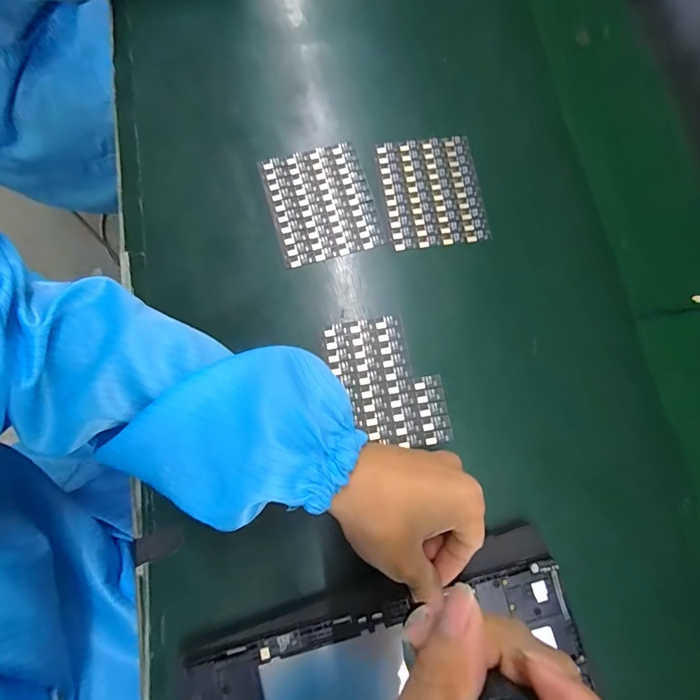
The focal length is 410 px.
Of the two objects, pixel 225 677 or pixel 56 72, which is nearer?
pixel 225 677

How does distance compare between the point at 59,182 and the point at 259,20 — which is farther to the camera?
the point at 59,182

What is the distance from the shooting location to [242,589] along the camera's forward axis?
0.886 ft

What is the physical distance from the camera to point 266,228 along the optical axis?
324 millimetres

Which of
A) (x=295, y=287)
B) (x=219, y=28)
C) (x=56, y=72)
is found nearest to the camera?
(x=295, y=287)

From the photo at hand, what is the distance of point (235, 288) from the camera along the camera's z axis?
1.033 feet

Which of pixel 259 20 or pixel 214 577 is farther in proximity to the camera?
pixel 259 20

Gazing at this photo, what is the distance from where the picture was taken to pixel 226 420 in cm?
21.4

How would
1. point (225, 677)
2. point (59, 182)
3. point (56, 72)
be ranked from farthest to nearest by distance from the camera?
point (59, 182), point (56, 72), point (225, 677)

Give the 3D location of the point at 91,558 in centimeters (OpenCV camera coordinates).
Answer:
(-19.8, 15.9, 31.2)

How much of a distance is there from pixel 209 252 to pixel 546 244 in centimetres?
36.6

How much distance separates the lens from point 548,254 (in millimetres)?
469

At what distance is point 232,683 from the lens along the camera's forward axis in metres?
0.244

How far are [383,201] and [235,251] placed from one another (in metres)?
0.128

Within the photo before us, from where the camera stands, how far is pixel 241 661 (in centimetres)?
24.7

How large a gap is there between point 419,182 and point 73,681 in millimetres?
448

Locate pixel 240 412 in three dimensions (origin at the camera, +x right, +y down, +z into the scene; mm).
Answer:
(-57, 32, 213)

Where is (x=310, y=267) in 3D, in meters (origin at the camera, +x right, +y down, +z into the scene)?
(-0.031, -0.066, 0.323)

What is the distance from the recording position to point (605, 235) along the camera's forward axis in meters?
0.447

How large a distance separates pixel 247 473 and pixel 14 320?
15.3 centimetres

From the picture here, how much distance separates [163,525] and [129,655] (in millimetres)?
132

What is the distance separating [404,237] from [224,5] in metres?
0.281

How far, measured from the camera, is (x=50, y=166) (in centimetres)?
57.4
